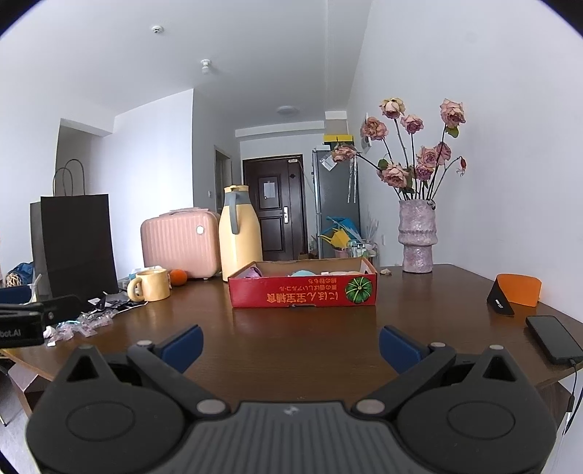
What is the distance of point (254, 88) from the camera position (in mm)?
2965

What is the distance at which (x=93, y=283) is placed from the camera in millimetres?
627

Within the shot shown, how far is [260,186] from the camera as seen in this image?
502.6 centimetres

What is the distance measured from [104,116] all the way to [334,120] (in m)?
3.394

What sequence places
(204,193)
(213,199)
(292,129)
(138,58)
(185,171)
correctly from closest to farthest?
(138,58) < (185,171) < (204,193) < (213,199) < (292,129)

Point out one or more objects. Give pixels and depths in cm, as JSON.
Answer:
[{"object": "yellow mug", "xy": [151, 285], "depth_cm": 66.7}, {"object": "black paper bag", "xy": [78, 244], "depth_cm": 57.9}, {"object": "yellow thermos", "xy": [239, 237], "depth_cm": 82.6}, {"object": "shallow red cardboard box", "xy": [302, 291], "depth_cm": 57.3}, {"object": "orange stand", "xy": [517, 293], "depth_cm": 44.1}, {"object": "pink case", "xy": [180, 242], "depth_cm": 88.4}]

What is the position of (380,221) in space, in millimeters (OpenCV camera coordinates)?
(763, -360, 2244)

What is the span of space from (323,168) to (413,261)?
8.918 ft

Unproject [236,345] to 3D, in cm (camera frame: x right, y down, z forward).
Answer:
(-9.0, 13.2, 41.5)

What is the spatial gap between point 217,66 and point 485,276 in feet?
10.054

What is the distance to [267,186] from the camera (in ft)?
16.455

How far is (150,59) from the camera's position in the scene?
1870 millimetres

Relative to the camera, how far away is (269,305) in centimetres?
59.0

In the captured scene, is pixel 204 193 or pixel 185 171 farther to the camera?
pixel 204 193

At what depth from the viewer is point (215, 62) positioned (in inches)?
86.84

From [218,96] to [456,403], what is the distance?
154.03 inches

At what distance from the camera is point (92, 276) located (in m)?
0.626

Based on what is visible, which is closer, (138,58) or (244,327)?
(244,327)
